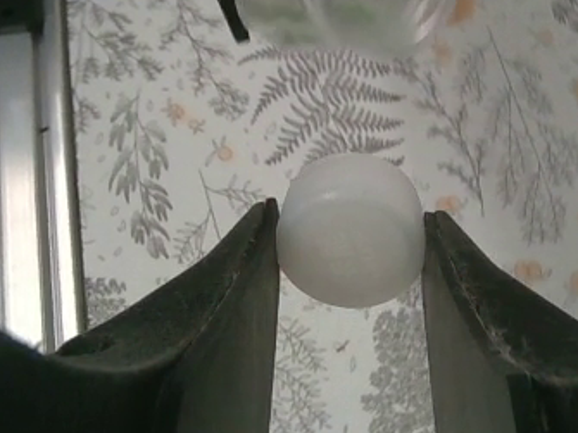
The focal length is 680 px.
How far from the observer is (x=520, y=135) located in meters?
0.432

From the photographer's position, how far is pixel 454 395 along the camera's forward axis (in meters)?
0.101

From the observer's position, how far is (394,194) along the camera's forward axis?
142 millimetres

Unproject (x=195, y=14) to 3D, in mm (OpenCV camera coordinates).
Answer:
(-63, -137, 456)

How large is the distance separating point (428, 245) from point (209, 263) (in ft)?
0.152

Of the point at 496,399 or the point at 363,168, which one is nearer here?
the point at 496,399

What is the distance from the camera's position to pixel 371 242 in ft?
0.465

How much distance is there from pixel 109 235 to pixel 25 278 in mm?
51

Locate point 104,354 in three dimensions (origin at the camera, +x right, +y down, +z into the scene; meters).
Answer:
(-0.019, 0.014, 0.075)

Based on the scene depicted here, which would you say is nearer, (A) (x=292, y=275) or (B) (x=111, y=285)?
(A) (x=292, y=275)

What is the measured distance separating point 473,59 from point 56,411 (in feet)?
1.442

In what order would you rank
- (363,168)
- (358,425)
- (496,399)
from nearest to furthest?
(496,399), (363,168), (358,425)

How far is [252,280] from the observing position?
0.109 metres

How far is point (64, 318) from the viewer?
0.404 meters

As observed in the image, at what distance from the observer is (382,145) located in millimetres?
431

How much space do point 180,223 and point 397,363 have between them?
0.151 m

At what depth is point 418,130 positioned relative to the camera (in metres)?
0.434

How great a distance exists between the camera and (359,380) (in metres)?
0.393

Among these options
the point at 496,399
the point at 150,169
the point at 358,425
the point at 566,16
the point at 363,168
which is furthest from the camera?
the point at 566,16

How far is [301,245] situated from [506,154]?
12.61 inches

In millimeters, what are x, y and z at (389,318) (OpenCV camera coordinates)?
(59, 59, 402)

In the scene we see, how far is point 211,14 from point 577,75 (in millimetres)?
255

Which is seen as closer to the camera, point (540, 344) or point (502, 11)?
point (540, 344)
